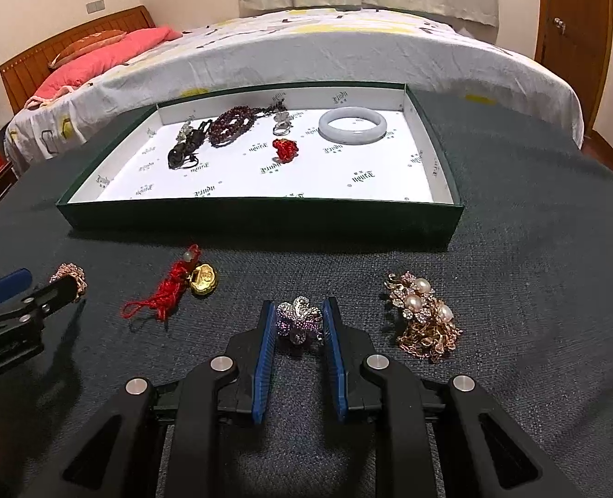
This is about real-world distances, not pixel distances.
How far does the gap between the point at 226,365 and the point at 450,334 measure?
0.10m

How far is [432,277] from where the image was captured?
5.83 inches

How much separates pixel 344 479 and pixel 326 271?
11.0 centimetres

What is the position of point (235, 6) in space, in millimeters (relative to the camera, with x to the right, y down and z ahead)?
(-467, -1630, 1338)

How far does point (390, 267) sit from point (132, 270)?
0.560 ft

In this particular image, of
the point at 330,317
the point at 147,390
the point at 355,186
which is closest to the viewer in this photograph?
the point at 147,390

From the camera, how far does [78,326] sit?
144 millimetres

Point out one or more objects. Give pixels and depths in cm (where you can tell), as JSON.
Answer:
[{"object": "gold charm", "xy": [203, 280], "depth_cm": 15.6}, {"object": "pale bangle", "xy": [353, 124]}, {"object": "bed", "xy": [342, 45], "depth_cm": 39.7}, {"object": "white liner", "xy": [440, 182], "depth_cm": 17.5}, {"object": "red knot charm", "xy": [286, 149], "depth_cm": 22.6}]

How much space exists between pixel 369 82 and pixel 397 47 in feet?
0.70

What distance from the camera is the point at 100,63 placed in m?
0.79

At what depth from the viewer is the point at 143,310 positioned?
151 millimetres

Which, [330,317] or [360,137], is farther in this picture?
[360,137]

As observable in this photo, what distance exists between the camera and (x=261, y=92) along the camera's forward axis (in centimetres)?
29.1

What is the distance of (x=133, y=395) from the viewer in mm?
60

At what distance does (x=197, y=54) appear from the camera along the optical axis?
457 mm

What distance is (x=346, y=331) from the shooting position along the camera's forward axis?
97mm

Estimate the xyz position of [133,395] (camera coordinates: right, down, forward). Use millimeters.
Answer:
(-47, 41, 60)

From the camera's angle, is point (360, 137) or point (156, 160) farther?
point (156, 160)
